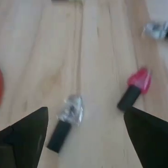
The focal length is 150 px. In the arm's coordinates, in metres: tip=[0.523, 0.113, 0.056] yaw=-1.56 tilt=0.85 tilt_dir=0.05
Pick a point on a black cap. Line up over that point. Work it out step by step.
Black cap: at (65, 124)
Spot straight below the gripper: (86, 131)
Gap right in the picture ~ -0.022 m
Gap up in the picture ~ 0.005 m
Picture right, in the arm's axes = (cos(yaw), sin(yaw)) = (cos(-1.56), sin(-1.56)) = (0.011, -1.000)
Picture up, in the arm's axes = (-sin(yaw), cos(yaw)) = (1.000, 0.011)
Move = gap right * picture right + gap up * picture up = -0.022 * (0.011, -1.000) + 0.005 * (1.000, 0.011) = (0.005, 0.022) m
Goal = tip + move = (0.523, 0.113) + (0.005, 0.022) = (0.528, 0.135) m
Length of the move = sqrt(0.005**2 + 0.022**2) = 0.023 m
Lined up to begin with (within 0.02 m)? 0.023 >= 0.02, so no
